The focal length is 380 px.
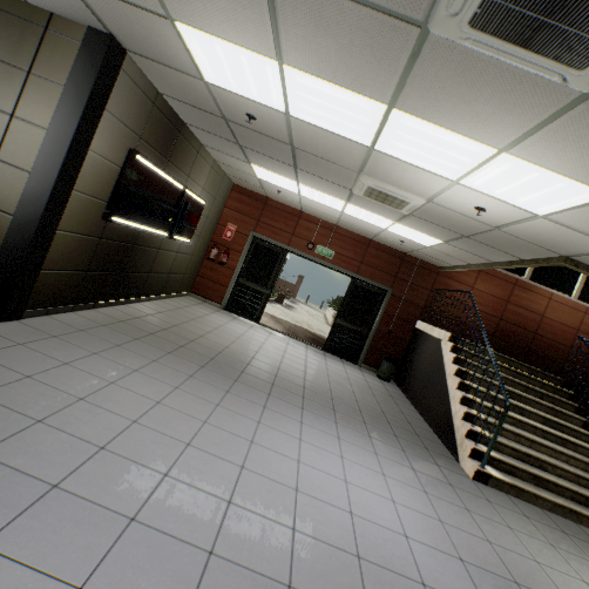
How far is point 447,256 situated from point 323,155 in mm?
4492

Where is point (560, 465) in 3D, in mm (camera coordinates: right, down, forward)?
(4022, 2573, 5682)

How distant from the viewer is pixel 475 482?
16.8 ft

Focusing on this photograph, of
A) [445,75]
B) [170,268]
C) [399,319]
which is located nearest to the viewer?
[445,75]

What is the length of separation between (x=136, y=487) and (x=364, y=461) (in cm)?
266

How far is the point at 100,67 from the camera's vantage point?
3.95 metres

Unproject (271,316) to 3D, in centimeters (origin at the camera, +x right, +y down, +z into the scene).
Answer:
(-76, 71, 1268)

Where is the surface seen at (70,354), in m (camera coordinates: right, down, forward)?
(-2.36, 0.63, 4.04)

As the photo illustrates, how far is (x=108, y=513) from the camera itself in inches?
88.9

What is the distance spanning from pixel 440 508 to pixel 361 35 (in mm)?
4364

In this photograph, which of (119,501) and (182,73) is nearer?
(119,501)

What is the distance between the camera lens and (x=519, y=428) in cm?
627

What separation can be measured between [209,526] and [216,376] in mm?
2757

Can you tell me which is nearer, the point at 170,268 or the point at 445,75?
the point at 445,75

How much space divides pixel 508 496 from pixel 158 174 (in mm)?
6912

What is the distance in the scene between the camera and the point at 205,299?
10.3 m

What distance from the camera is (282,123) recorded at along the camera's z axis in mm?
4430

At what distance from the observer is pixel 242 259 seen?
1020cm

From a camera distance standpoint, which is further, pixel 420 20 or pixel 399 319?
pixel 399 319

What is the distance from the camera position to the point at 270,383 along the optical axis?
5.77 metres

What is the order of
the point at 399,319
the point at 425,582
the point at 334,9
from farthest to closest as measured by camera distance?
the point at 399,319 → the point at 425,582 → the point at 334,9

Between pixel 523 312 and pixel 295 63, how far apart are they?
955 centimetres

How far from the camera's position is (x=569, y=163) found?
282 centimetres
